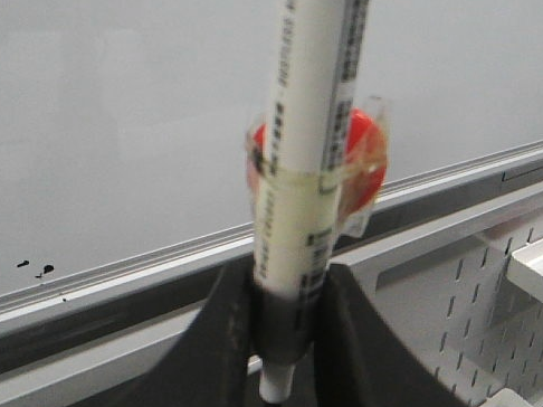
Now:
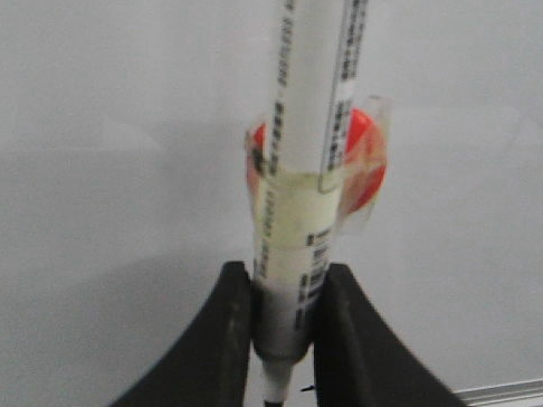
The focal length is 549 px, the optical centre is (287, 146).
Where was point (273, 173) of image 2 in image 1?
moved
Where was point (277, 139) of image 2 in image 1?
moved
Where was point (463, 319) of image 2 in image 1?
[141, 186]
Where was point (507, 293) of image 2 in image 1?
[168, 161]
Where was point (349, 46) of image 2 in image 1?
moved
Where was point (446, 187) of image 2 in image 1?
[90, 80]
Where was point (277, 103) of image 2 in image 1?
moved
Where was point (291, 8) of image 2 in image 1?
moved
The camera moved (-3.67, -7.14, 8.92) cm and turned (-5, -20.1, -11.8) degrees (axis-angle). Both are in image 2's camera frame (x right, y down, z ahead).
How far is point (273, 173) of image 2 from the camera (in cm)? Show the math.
Match in image 1: it moved, so can't triangulate
Estimated depth ≈ 9.4 cm
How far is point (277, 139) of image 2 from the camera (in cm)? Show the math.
Match in image 1: it moved, so can't triangulate
Estimated depth ≈ 9.1 cm
